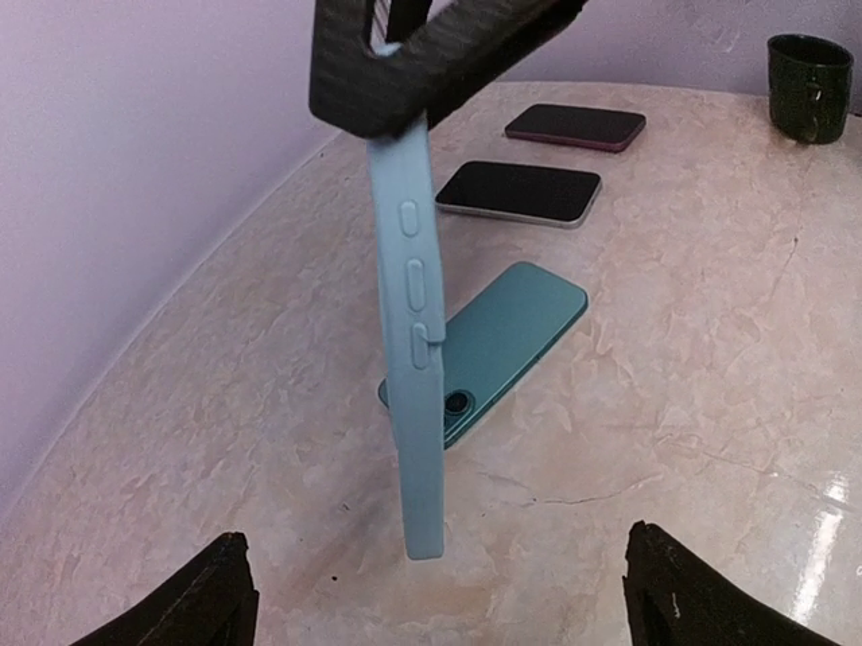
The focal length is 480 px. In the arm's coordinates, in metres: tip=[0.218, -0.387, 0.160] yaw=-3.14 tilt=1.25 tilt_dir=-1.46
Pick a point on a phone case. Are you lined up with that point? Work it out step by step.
Phone case: pixel (507, 329)
Spot straight below the gripper: (534, 628)
Offset right in the picture: about 0.007 m, ignoring height (the point only appears left of the landing spot because of the viewpoint)
Offset up in the picture: about 0.187 m
Picture right, in the arm's axes = (cos(yaw), sin(yaw)) = (cos(-3.14), sin(-3.14)) = (-1.000, -0.002)
Picture up, in the arm's axes = (-sin(yaw), cos(yaw)) = (0.002, -1.000)
Move = offset right * picture right + offset up * picture up = 0.007 * (-1.000, -0.002) + 0.187 * (0.002, -1.000) = (-0.007, -0.187) m
Goal = tip + move = (0.218, -0.387) + (-0.007, -0.187) = (0.211, -0.574) m
Distance to move = sqrt((-0.007)^2 + (-0.187)^2) = 0.187 m
Lined up (within 0.02 m)? 0.187 >= 0.02, so no
